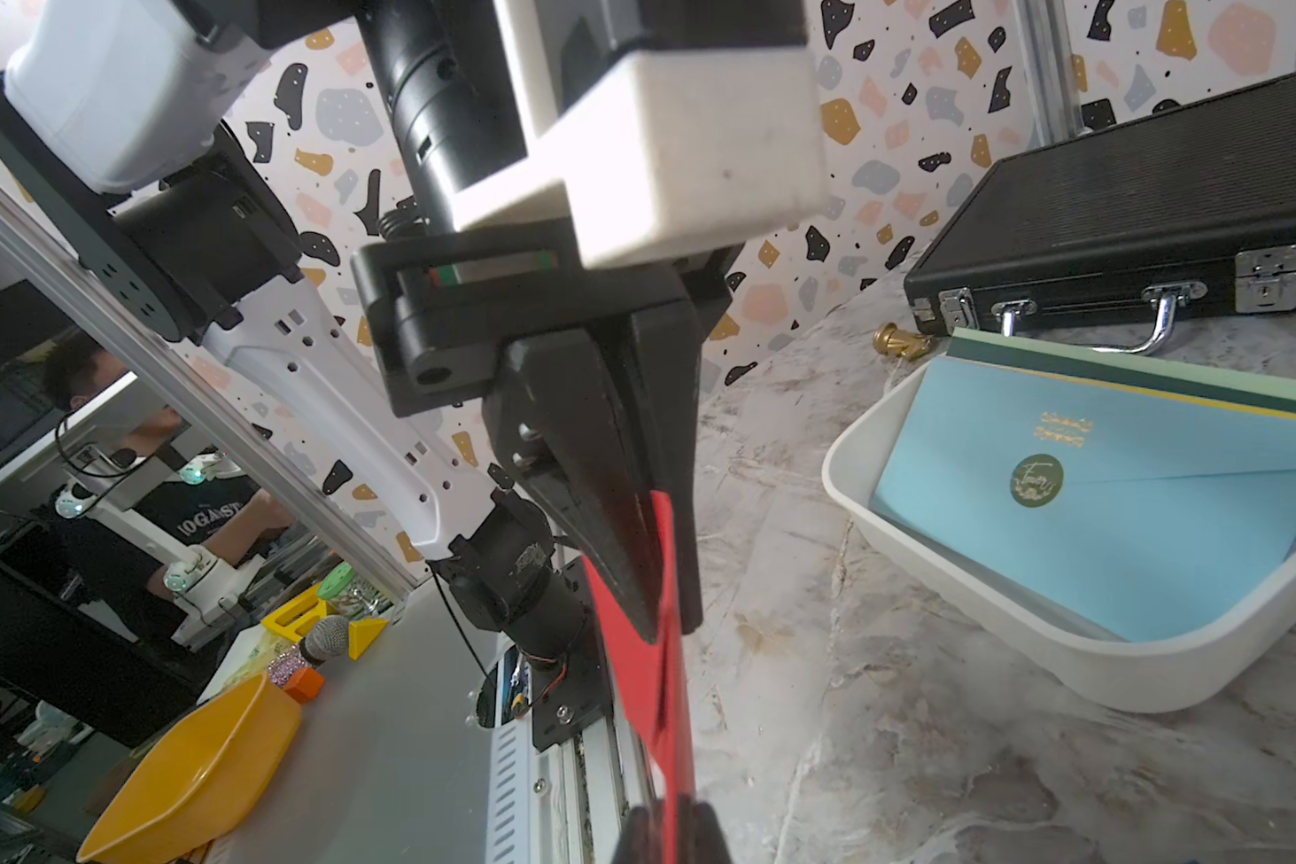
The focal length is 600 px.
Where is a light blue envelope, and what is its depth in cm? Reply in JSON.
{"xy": [1136, 502], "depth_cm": 29.0}
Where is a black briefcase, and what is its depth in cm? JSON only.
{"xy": [1243, 202], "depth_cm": 37.2}
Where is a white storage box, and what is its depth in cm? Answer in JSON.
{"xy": [1160, 674], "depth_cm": 23.9}
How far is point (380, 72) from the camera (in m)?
0.17
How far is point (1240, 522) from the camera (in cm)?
25.4
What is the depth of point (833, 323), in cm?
70.5
